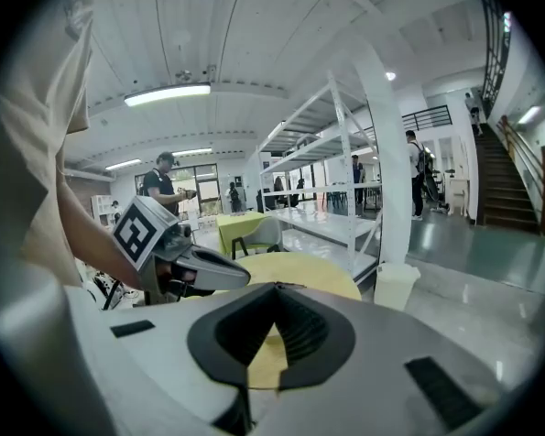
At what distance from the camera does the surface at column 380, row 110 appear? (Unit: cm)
83.4

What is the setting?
It is a large indoor room with a glossy floor and a white ceiling.

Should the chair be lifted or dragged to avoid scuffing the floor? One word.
Lifted

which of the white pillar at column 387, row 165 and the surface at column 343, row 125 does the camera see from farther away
white pillar at column 387, row 165

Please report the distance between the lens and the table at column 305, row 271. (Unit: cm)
54.1

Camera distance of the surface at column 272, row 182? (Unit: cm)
610.9

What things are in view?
There are gripper jaws, a black-and-white marker, yellow-covered tables, a chair, white shelving, a bin, stairs and several people.

